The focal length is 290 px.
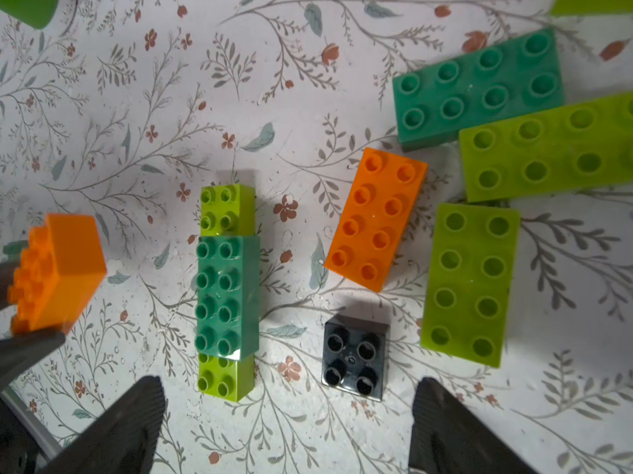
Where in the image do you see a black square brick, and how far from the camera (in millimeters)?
[354,364], 155 millimeters

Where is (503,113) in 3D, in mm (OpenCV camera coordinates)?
(80, -50, 134)

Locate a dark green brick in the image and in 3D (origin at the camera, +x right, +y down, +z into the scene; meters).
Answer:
(227, 290), at (-0.049, 0.027, 0.155)

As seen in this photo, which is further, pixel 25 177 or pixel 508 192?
pixel 25 177

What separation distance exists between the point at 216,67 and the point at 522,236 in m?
0.221

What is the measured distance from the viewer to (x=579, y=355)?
0.140 metres

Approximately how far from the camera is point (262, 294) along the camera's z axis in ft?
0.646

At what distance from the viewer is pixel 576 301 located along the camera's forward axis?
14.0cm

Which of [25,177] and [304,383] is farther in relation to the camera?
[25,177]

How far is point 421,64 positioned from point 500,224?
0.091 metres

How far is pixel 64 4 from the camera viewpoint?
0.273m

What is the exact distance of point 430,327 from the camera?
0.456 ft

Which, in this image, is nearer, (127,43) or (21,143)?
(127,43)

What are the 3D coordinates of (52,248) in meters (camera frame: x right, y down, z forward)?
(-0.119, 0.005, 0.120)

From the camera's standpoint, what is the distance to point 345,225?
15.5 centimetres

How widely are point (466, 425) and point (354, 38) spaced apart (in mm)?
185

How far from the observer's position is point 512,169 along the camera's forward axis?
131 millimetres

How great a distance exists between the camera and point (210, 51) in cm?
21.6

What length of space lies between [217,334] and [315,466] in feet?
0.323
